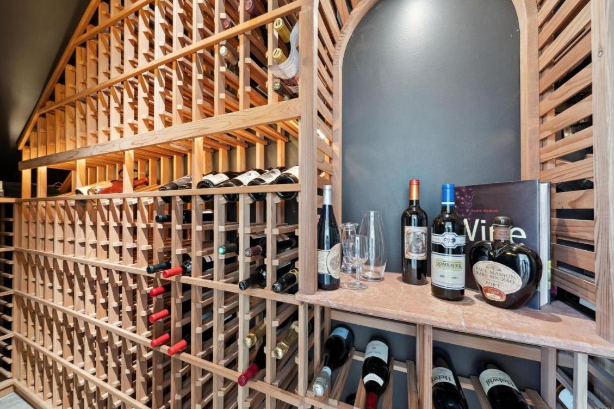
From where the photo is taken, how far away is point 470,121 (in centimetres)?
81

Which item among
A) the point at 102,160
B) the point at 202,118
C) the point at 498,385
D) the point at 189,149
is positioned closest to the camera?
the point at 498,385

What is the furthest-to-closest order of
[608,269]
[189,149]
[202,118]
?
[189,149]
[202,118]
[608,269]

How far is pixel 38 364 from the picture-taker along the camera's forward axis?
143 centimetres

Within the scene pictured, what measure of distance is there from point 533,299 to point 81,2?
240cm

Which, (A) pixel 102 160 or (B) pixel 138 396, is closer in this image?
(B) pixel 138 396

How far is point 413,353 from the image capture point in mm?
846

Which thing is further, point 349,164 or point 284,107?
point 349,164

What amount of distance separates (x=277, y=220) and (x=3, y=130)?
6.97 feet

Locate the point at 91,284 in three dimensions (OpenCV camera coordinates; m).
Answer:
(-1.13, 0.42, 1.17)

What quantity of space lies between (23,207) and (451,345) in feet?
8.33

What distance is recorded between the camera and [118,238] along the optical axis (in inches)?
43.9

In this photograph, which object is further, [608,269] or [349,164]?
[349,164]

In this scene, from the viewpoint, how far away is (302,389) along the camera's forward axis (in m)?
0.68

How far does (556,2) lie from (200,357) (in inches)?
62.0

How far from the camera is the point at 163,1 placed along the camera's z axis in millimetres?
1025

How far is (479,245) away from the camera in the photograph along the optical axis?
60cm

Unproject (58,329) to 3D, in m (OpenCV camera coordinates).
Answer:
(-1.46, 0.74, 1.30)

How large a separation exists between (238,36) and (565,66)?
1.00 metres

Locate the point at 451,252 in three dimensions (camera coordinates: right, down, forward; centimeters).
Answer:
(36, 12, 58)

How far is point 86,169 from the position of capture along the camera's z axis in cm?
158

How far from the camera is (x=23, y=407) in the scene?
142 cm

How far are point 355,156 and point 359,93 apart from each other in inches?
10.3
